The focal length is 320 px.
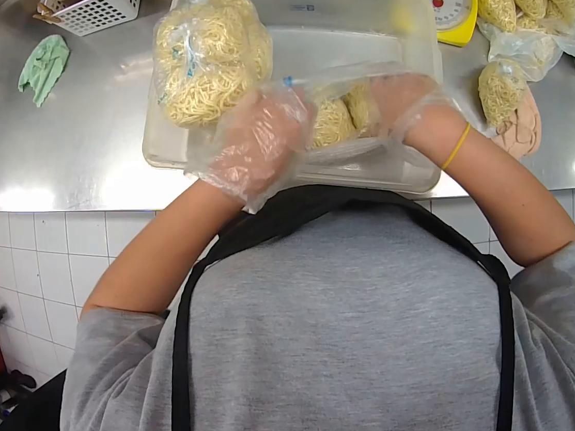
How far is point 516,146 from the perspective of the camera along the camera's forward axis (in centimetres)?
39.5

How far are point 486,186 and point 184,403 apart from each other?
0.277 metres

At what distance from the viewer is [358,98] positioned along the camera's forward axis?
367 mm

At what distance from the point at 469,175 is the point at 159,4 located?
0.573 m

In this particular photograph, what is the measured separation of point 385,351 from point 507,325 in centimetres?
7.9

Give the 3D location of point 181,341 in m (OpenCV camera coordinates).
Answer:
(-0.061, 0.076, 0.170)

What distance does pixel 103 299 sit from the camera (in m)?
0.274

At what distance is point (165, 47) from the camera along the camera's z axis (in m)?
0.288

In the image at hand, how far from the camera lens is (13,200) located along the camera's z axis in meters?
1.482

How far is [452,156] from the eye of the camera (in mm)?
246

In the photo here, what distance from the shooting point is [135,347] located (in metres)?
0.209

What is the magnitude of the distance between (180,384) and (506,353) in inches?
7.21

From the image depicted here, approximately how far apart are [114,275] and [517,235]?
15.27 inches

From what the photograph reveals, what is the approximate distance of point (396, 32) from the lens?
0.409 m

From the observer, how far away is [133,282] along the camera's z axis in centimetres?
27.5

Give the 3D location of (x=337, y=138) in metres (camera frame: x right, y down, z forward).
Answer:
(0.061, -0.092, 0.373)

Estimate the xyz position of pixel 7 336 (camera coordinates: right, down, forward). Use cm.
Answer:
(-212.6, 101.8, 159.4)

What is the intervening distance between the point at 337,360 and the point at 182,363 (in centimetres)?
8.6
